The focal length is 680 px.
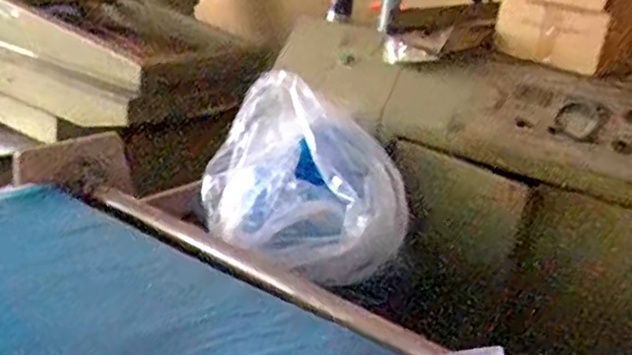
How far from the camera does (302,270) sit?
1.456 metres

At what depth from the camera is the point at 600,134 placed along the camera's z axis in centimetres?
155.0

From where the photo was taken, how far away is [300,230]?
1396 mm

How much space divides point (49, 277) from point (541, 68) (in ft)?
3.898

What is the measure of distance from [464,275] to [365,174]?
14.61 inches

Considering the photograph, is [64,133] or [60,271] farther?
[64,133]

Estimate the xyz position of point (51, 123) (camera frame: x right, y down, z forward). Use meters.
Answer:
(-0.879, -0.179, 2.242)

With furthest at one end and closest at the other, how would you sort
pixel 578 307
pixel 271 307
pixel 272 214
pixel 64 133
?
pixel 64 133 > pixel 578 307 > pixel 272 214 > pixel 271 307

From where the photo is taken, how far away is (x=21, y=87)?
7.327ft

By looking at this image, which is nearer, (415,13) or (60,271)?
(60,271)

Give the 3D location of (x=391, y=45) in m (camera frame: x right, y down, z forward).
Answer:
(0.179, -0.316, 1.629)

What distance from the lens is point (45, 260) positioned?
1.015m

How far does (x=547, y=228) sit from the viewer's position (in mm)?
1549

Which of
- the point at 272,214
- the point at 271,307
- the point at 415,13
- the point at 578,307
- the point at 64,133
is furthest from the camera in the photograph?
the point at 64,133

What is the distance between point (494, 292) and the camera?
164.2 centimetres

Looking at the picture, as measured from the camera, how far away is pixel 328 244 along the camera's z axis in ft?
4.630

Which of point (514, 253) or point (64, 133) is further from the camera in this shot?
point (64, 133)

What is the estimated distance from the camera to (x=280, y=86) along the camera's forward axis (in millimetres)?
1554

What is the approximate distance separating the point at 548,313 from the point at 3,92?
1889 mm

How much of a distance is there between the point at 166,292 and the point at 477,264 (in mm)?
879

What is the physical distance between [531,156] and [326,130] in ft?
1.758

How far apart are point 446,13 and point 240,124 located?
2.574 ft

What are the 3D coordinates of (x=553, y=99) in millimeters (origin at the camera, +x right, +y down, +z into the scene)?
(592, -194, 1700)
